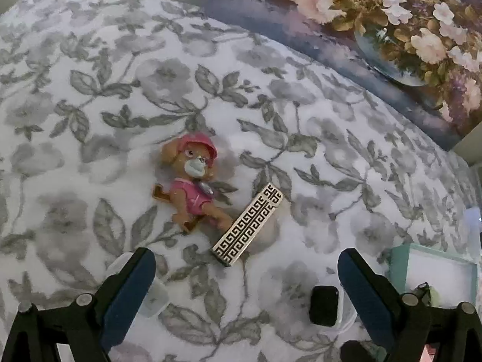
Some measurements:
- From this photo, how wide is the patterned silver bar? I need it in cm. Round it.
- 2 cm
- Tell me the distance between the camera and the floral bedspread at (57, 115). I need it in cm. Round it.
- 18 cm
